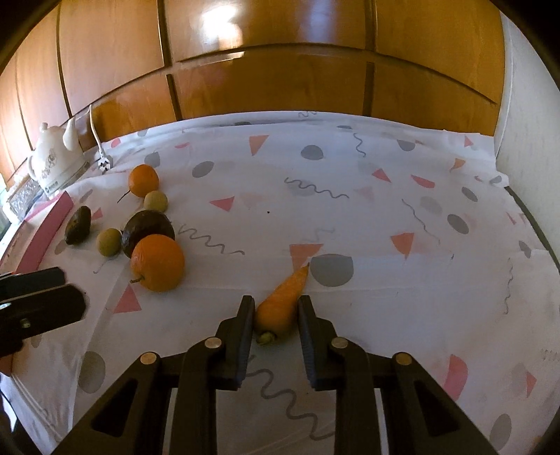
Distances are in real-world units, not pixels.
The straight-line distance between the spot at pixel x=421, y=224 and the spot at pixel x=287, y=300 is 15.1 cm.
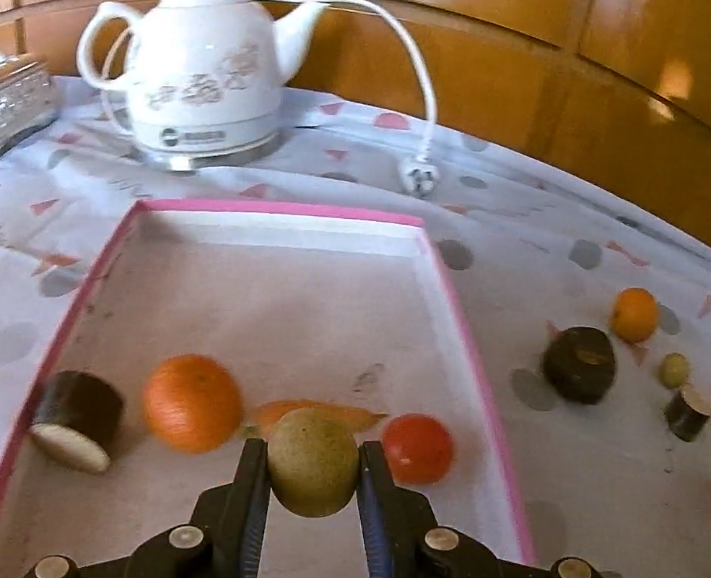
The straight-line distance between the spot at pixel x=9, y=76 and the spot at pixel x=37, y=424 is 45.9 cm.
